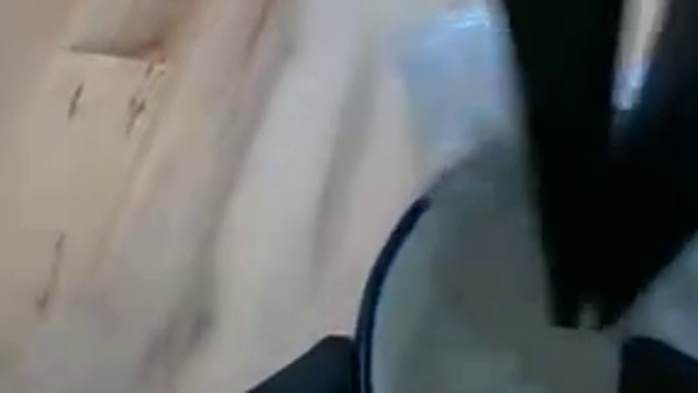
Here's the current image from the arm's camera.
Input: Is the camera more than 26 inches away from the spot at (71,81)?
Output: no
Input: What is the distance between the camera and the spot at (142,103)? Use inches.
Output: 10.8 inches
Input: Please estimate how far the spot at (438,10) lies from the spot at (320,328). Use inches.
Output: 5.1 inches
